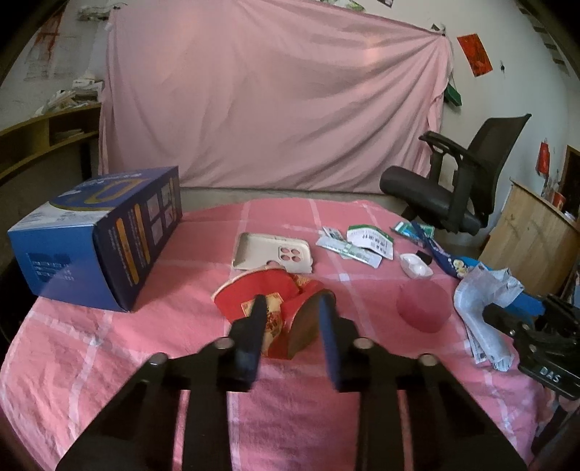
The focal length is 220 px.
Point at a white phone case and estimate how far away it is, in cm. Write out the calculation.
Pixel: (272, 252)
Opposite edges: (234, 251), (311, 254)
Apparent size = √((311 − 234)² + (254 − 251)²) = 77 px
Real size ≈ 7.9 cm
Depth = focal length × real size / apparent size = 220 × 7.9 / 77 = 22.6 cm
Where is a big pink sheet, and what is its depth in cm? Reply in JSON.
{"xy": [272, 101], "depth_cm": 88.7}
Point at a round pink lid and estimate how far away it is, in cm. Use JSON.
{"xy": [424, 308], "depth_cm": 15.8}
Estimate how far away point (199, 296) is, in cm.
16.2
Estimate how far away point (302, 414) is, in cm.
10.1
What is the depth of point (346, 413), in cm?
10.2
